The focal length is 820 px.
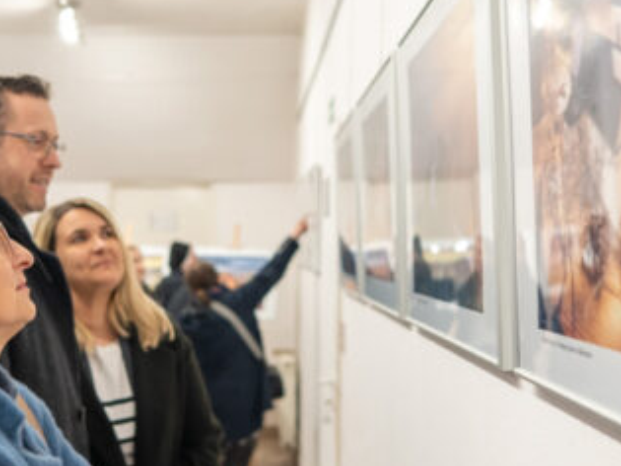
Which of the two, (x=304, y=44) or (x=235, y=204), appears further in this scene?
(x=235, y=204)

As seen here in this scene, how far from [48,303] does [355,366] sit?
144 centimetres

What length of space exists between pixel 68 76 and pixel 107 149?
31.7 inches

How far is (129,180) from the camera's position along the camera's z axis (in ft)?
26.7

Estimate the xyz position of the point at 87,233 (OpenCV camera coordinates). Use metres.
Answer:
(-0.68, 0.00, 2.45)

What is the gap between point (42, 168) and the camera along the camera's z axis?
6.50 ft

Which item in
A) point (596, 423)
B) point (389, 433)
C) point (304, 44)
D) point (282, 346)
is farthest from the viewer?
point (282, 346)

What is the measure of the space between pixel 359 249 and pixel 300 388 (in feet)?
13.4

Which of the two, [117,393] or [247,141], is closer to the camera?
[117,393]

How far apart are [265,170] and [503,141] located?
7.04 meters

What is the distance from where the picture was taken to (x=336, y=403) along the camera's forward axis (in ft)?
12.3

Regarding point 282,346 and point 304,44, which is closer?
point 304,44

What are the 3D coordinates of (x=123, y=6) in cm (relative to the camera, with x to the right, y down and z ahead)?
(-156, -187, 666)

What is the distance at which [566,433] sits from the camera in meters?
0.96

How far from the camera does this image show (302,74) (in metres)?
7.07

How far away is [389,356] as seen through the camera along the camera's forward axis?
88.4 inches

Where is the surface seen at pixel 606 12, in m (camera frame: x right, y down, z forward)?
(0.27, -0.20, 0.78)

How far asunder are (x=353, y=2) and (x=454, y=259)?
1.91 meters

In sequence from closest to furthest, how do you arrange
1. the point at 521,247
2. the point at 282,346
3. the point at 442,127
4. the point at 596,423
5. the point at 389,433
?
the point at 596,423, the point at 521,247, the point at 442,127, the point at 389,433, the point at 282,346

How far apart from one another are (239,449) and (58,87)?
4341 mm

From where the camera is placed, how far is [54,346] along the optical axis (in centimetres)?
179

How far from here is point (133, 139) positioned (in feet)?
26.1

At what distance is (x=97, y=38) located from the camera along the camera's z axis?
7531 millimetres
